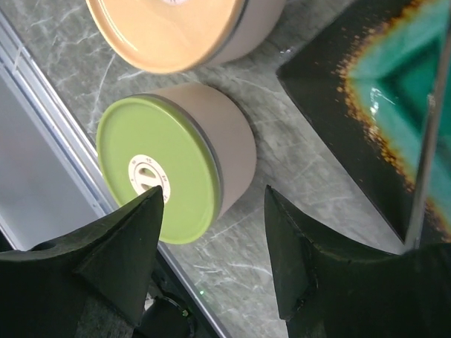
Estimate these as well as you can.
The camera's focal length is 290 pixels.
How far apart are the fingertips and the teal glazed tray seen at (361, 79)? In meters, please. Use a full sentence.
The distance from the fingertips to the teal glazed tray seen at (361, 79) is 0.108 m.
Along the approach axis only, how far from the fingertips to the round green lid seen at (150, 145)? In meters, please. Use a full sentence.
The along-axis distance from the fingertips to the round green lid seen at (150, 145) works out to 0.055 m.
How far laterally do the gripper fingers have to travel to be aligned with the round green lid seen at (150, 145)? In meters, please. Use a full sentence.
Seen from the wrist camera, the round green lid seen at (150, 145) is offset from the fingertips by 0.045 m to the left.
